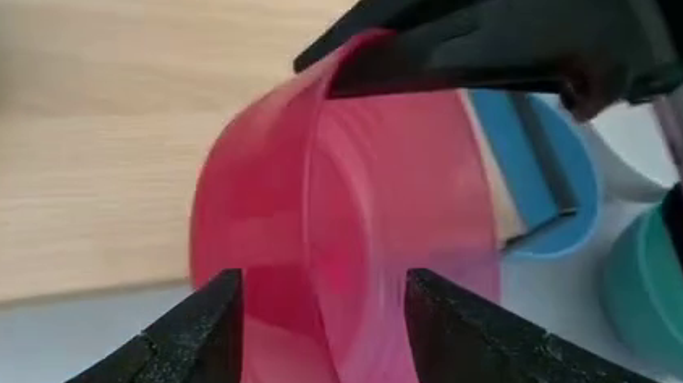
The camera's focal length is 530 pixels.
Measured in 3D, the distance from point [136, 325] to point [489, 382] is 30.2cm.
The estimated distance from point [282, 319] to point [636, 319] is 36.8cm.
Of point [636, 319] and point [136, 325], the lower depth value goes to point [136, 325].
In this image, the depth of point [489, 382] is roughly 7.5cm.
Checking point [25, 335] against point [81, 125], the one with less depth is point [81, 125].
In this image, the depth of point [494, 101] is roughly 27.7cm.
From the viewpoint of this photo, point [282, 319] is 11.7cm away.
